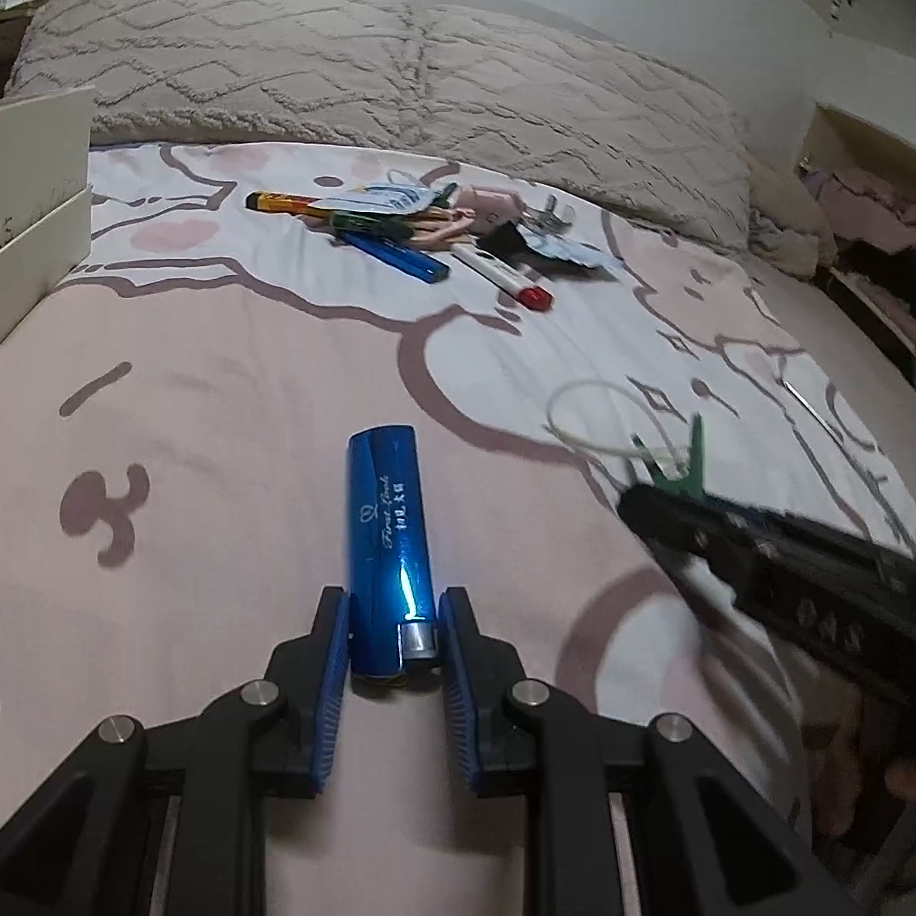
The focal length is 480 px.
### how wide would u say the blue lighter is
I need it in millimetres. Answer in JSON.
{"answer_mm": 22}

